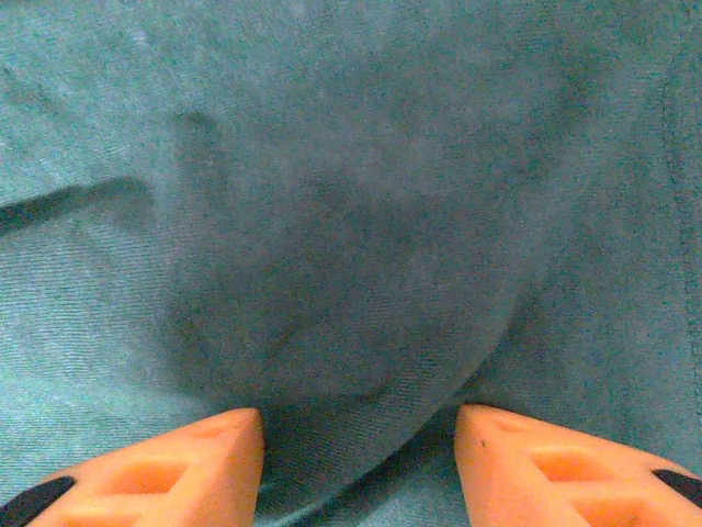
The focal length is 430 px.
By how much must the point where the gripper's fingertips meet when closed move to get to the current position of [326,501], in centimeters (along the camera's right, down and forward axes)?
(-0.8, 1.9, 0.4)

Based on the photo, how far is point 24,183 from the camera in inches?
3.60

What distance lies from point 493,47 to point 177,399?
10.0cm

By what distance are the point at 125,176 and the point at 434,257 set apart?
0.069 metres

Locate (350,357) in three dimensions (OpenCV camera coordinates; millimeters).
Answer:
(-1, 20, 92)

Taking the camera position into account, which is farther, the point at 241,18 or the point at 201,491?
the point at 241,18

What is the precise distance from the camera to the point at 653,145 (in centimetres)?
8.6

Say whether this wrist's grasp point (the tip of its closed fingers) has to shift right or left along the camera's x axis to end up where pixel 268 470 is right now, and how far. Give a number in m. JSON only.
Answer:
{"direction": "left", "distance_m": 0.020}

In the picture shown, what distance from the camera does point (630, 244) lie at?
0.088 meters

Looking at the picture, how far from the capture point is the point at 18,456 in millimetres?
99

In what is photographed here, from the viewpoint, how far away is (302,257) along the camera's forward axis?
3.62 inches

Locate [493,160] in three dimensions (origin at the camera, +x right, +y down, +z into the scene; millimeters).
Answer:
(29, -21, 89)

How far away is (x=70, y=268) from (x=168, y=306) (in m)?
0.023

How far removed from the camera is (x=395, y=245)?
0.091 m

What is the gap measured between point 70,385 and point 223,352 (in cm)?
3.4

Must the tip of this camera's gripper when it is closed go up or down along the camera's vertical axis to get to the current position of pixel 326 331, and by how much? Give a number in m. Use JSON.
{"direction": "up", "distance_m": 0.021}

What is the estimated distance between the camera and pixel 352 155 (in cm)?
9.0

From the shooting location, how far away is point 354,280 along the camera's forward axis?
9.2 cm

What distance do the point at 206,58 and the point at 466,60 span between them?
56 mm

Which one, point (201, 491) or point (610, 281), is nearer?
point (201, 491)

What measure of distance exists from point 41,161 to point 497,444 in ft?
0.357

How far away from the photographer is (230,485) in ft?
0.236

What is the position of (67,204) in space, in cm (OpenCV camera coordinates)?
(-6.3, -1.3, 9.3)

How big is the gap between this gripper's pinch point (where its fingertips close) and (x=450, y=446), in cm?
2.1

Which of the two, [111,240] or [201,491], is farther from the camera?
[111,240]
